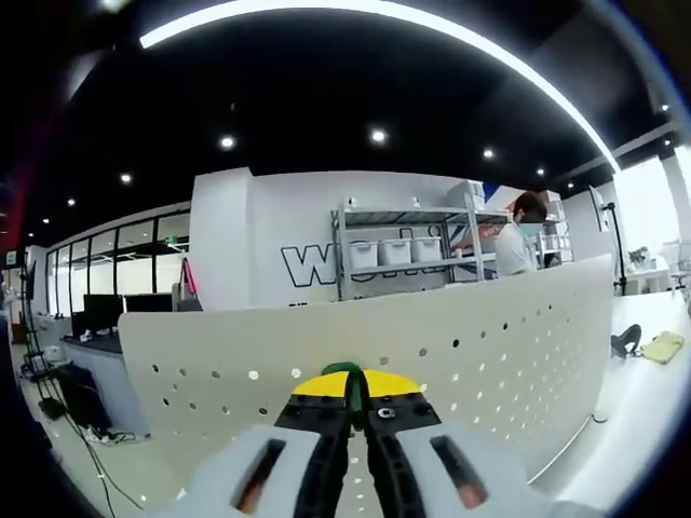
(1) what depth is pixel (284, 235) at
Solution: 99.7 inches, roughly.
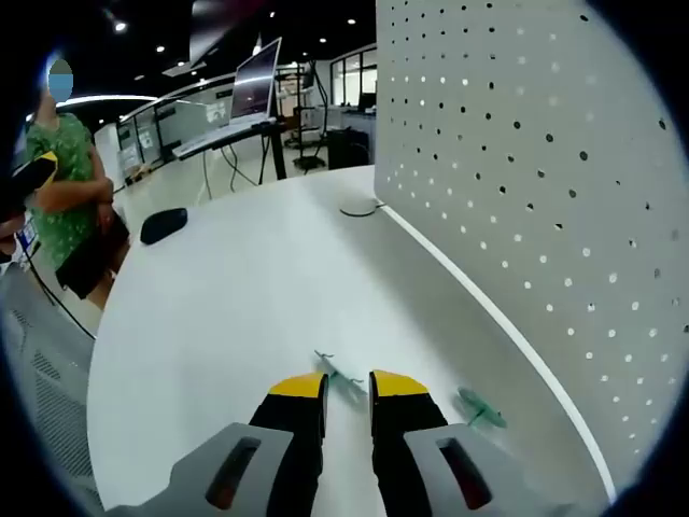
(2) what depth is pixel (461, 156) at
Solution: 6.2 inches, roughly.
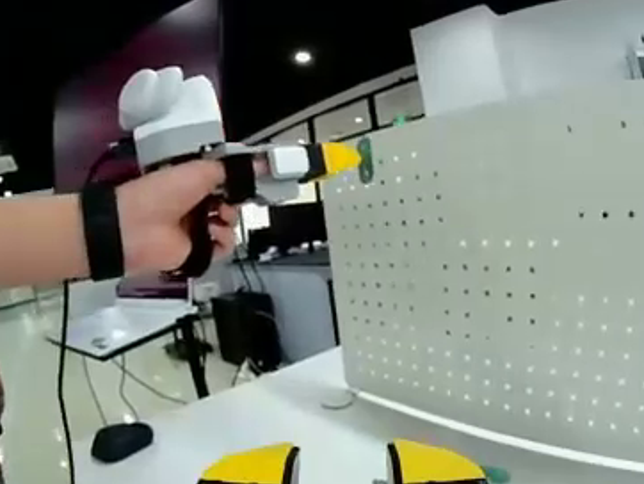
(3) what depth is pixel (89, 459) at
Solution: 14.9 inches, roughly.
